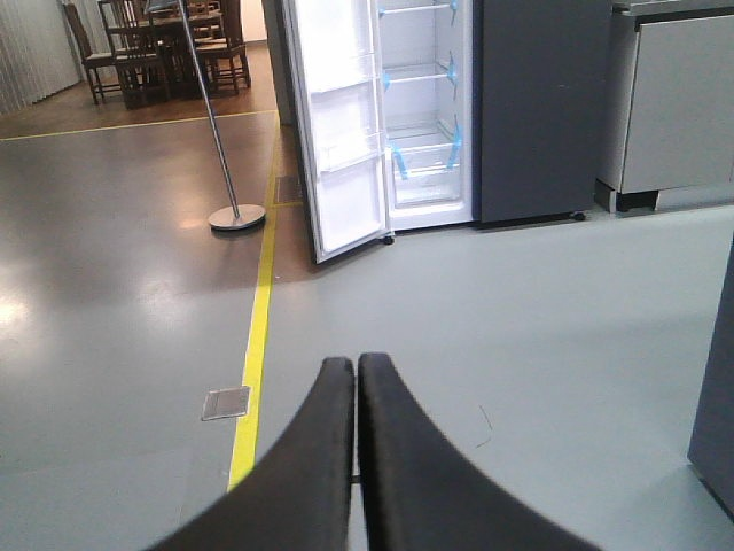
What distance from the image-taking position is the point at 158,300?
2059 mm

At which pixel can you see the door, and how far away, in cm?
[338,149], 195.6 cm

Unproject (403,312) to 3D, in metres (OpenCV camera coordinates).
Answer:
(0.155, 0.196, 1.813)

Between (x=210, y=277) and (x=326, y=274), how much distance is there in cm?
45.9

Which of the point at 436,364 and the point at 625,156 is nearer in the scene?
the point at 436,364

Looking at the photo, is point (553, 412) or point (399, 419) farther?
point (553, 412)

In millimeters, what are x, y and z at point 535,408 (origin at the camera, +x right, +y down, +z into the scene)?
(436, 378, 1378)

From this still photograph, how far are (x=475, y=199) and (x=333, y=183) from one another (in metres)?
0.639

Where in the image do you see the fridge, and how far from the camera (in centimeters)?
(424,115), 254.5 centimeters

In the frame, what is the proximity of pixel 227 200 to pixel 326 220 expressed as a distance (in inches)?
43.03

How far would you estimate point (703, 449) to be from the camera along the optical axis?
1136 millimetres

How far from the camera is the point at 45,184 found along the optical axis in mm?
3558

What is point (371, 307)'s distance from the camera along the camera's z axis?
1.860 m

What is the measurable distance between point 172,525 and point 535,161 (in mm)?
1736

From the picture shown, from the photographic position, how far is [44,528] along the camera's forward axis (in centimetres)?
120.0

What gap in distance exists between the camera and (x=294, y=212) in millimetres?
2701

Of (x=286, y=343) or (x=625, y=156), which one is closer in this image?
(x=286, y=343)

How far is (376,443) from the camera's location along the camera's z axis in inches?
3.32

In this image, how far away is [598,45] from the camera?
2021 millimetres
